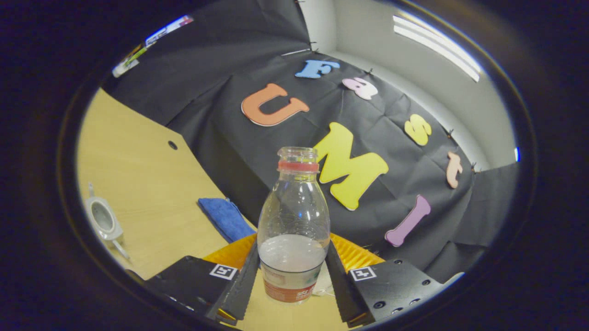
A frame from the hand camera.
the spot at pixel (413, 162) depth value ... 0.612 metres.
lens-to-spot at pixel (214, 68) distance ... 0.626 metres.
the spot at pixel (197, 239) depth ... 0.259 metres.
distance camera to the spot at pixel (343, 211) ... 0.563 metres.
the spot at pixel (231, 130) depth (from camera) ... 0.691 metres.
